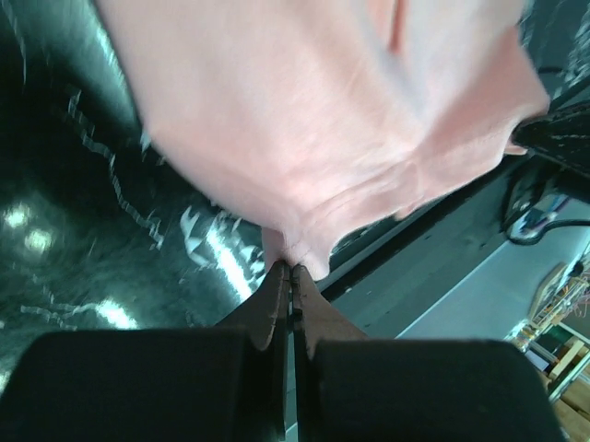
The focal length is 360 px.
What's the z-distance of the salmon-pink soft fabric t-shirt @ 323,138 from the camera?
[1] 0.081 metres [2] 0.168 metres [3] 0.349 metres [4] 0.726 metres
2
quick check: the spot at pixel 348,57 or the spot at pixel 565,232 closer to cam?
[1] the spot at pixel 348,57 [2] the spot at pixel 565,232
1
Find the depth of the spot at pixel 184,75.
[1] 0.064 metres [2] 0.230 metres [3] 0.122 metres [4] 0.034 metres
3
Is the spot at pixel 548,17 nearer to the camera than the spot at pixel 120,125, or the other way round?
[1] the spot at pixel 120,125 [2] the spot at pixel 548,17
1
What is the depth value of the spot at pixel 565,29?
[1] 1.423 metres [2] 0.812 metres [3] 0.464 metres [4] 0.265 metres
4
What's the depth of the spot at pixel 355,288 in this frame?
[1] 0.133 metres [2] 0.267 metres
2
